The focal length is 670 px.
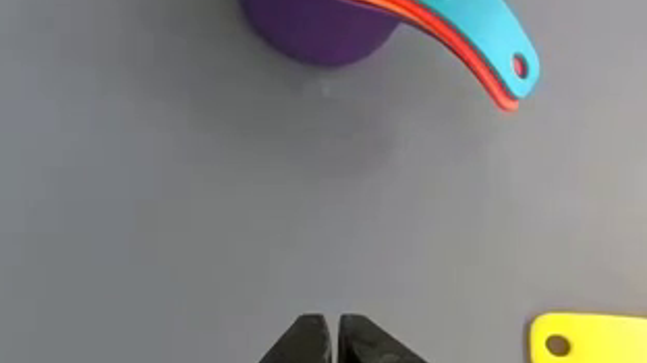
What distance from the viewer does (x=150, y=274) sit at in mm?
248

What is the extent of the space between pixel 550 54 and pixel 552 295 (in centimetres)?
14.3

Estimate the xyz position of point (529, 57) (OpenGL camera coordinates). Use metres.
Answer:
(0.087, 0.052, -0.299)

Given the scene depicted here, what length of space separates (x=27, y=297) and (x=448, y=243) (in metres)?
0.175

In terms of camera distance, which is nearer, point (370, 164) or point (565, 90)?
point (370, 164)

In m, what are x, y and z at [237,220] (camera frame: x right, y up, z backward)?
(-0.035, -0.016, -0.271)

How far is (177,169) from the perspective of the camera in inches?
10.71

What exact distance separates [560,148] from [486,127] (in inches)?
1.71

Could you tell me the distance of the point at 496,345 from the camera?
288mm

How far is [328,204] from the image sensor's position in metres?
0.290

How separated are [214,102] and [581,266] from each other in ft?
0.612

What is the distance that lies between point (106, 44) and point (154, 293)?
0.366 ft

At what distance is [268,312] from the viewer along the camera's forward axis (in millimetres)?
258

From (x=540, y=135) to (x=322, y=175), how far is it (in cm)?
12.6

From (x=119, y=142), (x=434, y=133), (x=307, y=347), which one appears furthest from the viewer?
(x=434, y=133)

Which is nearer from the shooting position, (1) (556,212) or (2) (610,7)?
(1) (556,212)

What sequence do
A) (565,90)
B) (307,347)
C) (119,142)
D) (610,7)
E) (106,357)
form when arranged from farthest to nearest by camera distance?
(610,7) → (565,90) → (119,142) → (106,357) → (307,347)

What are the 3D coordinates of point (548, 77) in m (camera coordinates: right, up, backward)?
(0.120, 0.055, -0.376)

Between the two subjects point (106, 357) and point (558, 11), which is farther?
point (558, 11)

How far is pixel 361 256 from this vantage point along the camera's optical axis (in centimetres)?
28.4

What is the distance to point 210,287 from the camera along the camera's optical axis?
0.833 feet

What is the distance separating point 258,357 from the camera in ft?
0.813

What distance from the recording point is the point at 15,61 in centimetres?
26.8
